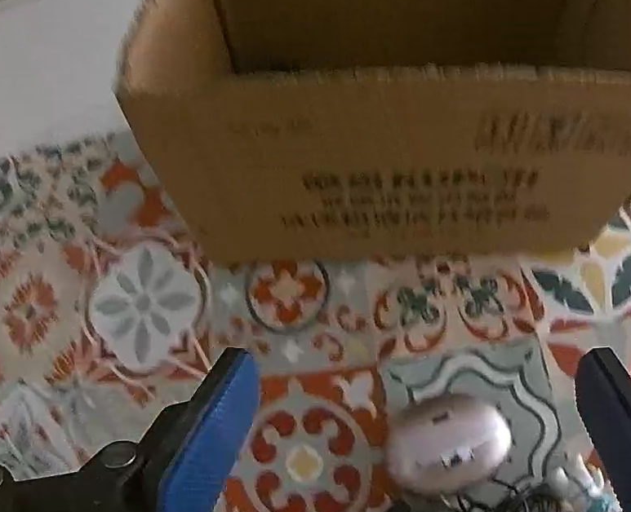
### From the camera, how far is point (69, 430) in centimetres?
around 26.7 cm

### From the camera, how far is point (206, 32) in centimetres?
around 27.1 cm

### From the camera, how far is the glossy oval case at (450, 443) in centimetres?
around 21.5 cm

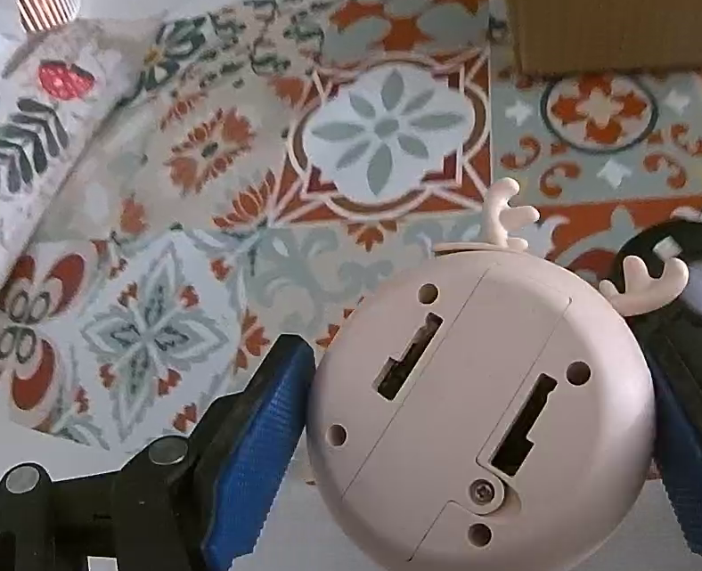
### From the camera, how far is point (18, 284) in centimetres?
around 26.3 cm

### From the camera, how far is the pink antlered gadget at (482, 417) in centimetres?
around 8.9 cm

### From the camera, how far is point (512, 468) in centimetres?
around 8.5 cm

